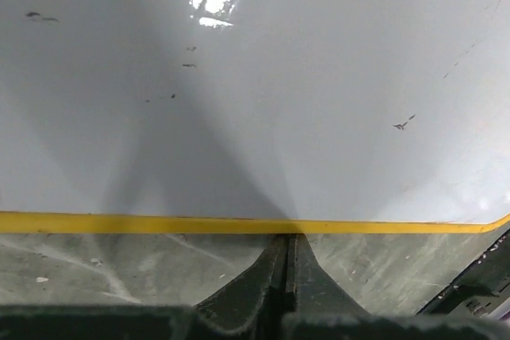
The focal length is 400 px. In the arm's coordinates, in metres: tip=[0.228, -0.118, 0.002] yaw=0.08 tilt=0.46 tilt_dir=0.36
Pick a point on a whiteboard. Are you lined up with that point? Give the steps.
Whiteboard: pixel (302, 99)
Spot straight below the gripper: (288, 237)
Offset right in the image ≈ 0.005 m
Offset up in the image ≈ 0.060 m
Image right, in the arm's axes = (cos(yaw), sin(yaw)) = (cos(0.08), sin(0.08)) = (0.997, 0.080)
Image up, in the arm's axes = (-sin(yaw), cos(yaw)) = (-0.080, 0.997)
Move = offset right * image right + offset up * image up = 0.005 * (0.997, 0.080) + 0.060 * (-0.080, 0.997) = (0.000, 0.060) m
New position = tip + move = (0.228, -0.118) + (0.000, 0.060) = (0.228, -0.058) m
Length of the move = sqrt(0.000^2 + 0.060^2) = 0.060 m
Lined up (within 0.02 m)? 0.060 >= 0.02, so no
